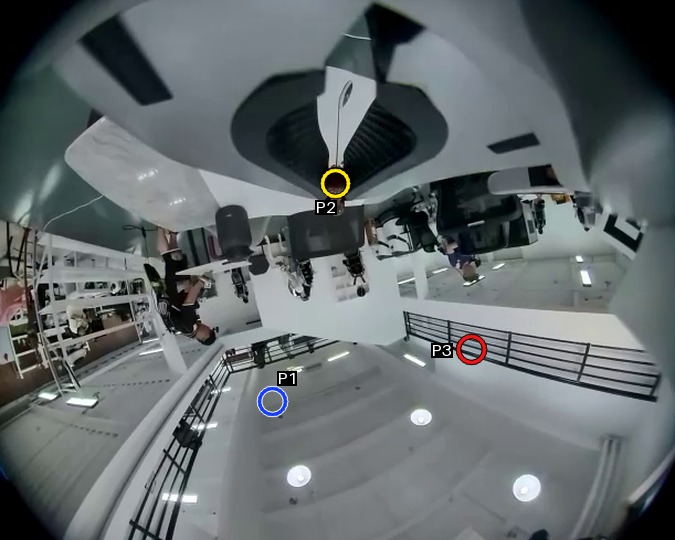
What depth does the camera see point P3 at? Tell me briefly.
Depth: 3.1 m.
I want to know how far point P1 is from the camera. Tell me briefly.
Around 4.9 m.
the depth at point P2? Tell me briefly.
0.1 m.
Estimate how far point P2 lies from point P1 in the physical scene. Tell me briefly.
Somewhere around 7.2 m.
